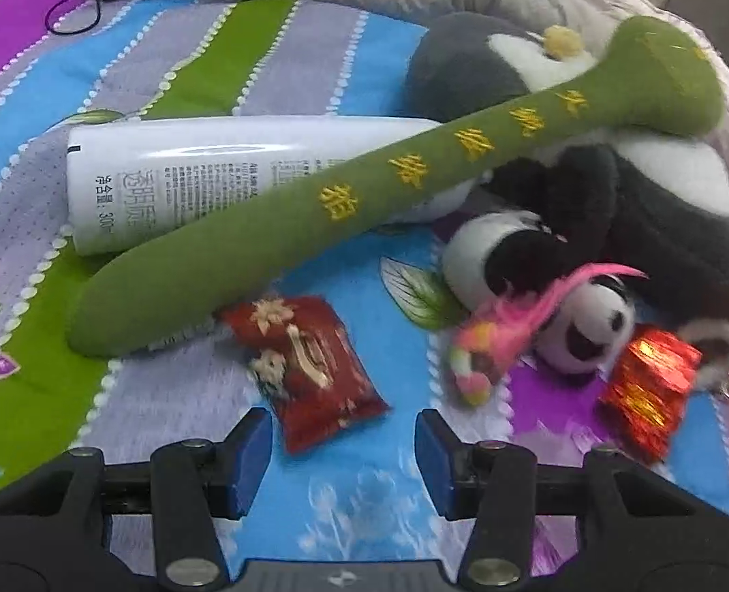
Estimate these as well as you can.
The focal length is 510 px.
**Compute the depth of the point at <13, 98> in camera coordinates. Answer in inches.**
~9.3 inches

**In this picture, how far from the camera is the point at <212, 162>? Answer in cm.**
~20.4 centimeters

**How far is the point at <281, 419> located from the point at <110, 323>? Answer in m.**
~0.076 meters

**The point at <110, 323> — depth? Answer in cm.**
~17.9 centimeters

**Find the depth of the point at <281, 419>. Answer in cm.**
~18.8 centimeters

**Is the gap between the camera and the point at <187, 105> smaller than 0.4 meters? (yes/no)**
Yes

